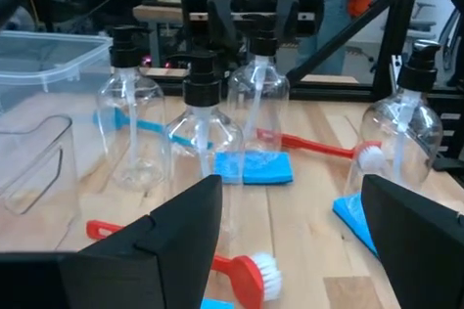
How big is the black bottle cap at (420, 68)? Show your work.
Actual span ≈ 4.1 cm
Edges: (413, 90), (429, 41)
Apparent span = √((429 - 413)² + (90 - 41)²) = 52 px
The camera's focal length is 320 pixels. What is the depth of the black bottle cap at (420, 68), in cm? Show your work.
Depth = focal length · actual span / apparent span = 320 · 4.1 / 52 = 25.2 cm
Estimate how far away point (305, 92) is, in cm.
67.8
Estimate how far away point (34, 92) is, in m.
0.303
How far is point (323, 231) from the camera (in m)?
0.341
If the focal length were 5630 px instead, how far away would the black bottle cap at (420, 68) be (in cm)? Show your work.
Depth = focal length · actual span / apparent span = 5630 · 4.1 / 52 = 443.9 cm
